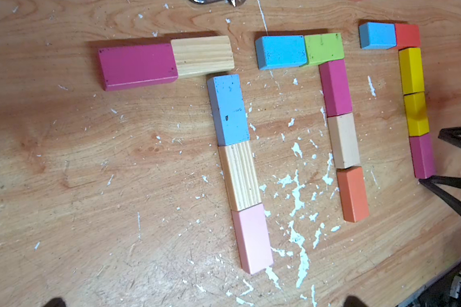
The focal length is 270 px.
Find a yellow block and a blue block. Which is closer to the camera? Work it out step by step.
Yellow block: pixel (413, 100), depth ~ 39.6 cm
Blue block: pixel (228, 107), depth ~ 25.3 cm
Comparison: 25.3 < 39.6
Closer: blue block
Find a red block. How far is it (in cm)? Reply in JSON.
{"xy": [407, 32], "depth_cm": 39.5}
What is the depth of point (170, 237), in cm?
24.2
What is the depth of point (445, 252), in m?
0.44
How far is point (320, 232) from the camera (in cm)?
32.2
